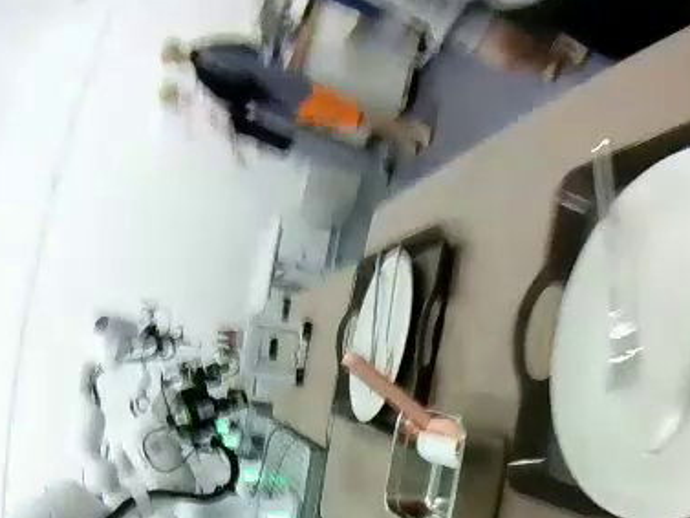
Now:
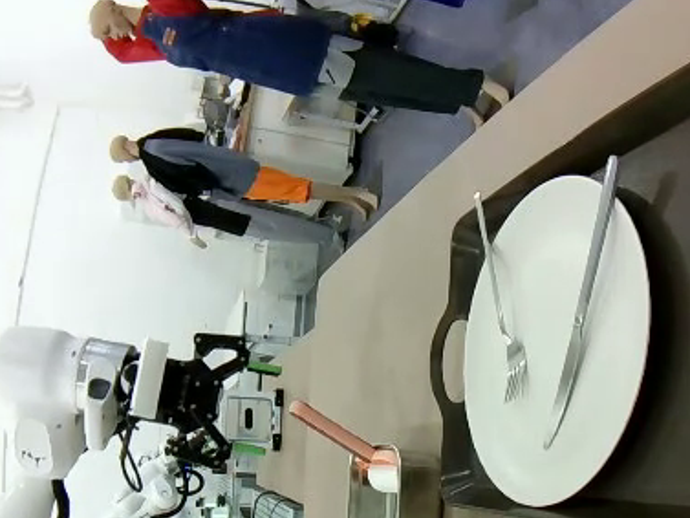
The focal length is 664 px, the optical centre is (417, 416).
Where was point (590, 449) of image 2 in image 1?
out of view
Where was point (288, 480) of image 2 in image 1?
[308, 418]
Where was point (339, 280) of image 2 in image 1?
[398, 218]
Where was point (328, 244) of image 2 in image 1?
[372, 177]
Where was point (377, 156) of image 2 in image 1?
[435, 92]
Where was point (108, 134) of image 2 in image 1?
[161, 35]
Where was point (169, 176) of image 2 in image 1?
[219, 84]
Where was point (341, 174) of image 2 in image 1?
[395, 106]
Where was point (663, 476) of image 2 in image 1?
out of view
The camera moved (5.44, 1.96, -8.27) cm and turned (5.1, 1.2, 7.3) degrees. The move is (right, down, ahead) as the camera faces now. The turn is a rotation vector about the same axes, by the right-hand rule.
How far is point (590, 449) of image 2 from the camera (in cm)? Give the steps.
In image 1: out of view, so can't triangulate
Estimated depth ~ 45.0 cm
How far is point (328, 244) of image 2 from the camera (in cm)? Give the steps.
In image 1: (372, 177)
Lens distortion: too large to triangulate
Estimated depth ~ 478.0 cm
